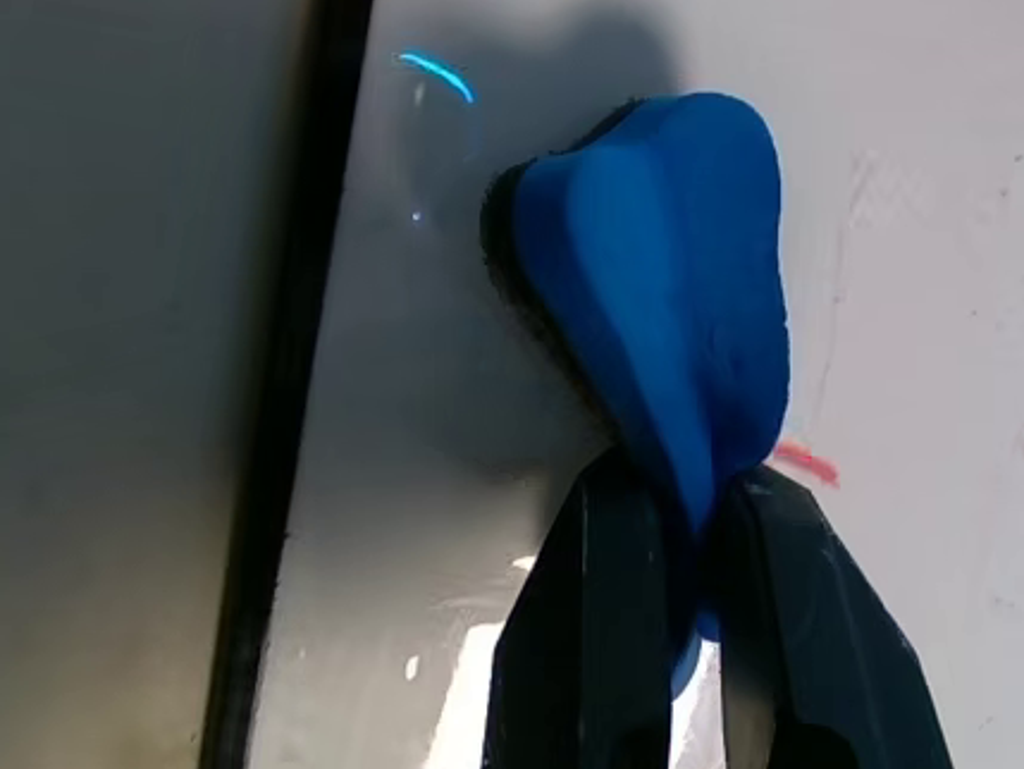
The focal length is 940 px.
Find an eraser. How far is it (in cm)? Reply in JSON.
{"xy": [667, 311], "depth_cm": 10.7}
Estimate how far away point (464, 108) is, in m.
0.116
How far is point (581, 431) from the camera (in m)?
0.135
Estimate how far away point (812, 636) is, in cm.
8.8
